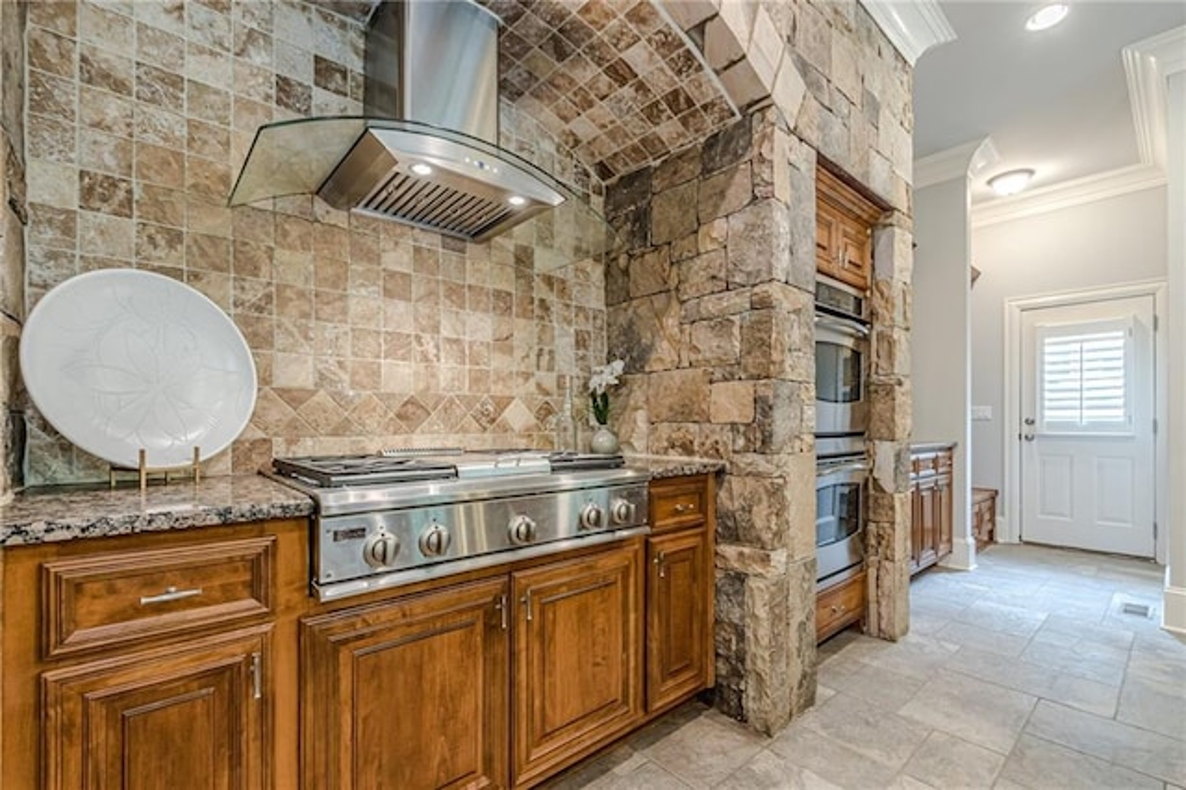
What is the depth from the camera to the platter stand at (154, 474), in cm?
144.0
